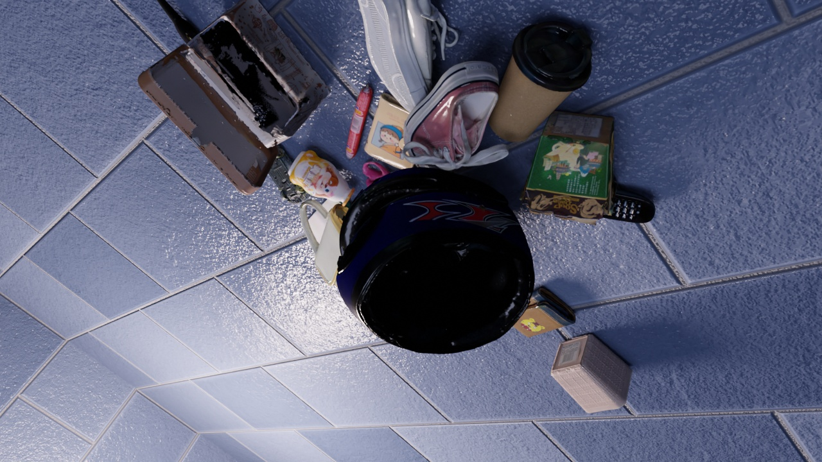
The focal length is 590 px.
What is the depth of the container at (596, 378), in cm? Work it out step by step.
Edge pixels: (561, 343), (623, 405)
True span across the view: about 15.8 cm
Span in the image = sqrt((623 - 561)^2 + (405 - 343)^2) = 88 px
Distance from the camera = focal length * true span / span in the image = 590 * 15.8 / 88 = 105.9 cm
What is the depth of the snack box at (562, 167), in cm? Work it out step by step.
Edge pixels: (569, 112), (570, 219)
True span across the view: about 13.4 cm
Span in the image = sqrt((570 - 569)^2 + (219 - 112)^2) = 107 px
Distance from the camera = focal length * true span / span in the image = 590 * 13.4 / 107 = 73.9 cm
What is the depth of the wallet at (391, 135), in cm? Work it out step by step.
Edge pixels: (389, 93), (389, 164)
True span across the view: about 10.4 cm
Span in the image = 164 - 93 = 71 px
Distance from the camera = focal length * true span / span in the image = 590 * 10.4 / 71 = 86.4 cm
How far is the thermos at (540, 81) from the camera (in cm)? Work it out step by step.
Edge pixels: (560, 21), (522, 141)
True span across the view: about 14.8 cm
Span in the image = sqrt((560 - 522)^2 + (141 - 21)^2) = 126 px
Distance from the camera = focal length * true span / span in the image = 590 * 14.8 / 126 = 69.3 cm
